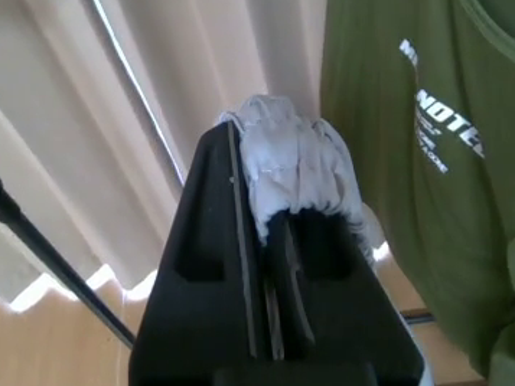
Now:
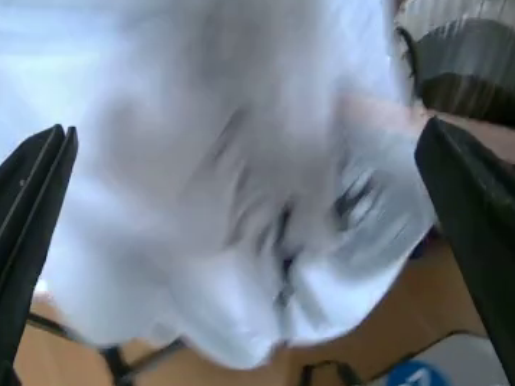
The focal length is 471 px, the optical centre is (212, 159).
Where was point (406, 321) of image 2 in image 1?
out of view
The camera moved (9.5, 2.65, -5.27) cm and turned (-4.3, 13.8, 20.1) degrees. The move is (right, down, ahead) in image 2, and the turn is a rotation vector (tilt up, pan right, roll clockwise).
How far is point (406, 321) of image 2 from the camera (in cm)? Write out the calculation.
In image 1: out of view, so can't triangulate
Estimated depth ~ 99.8 cm
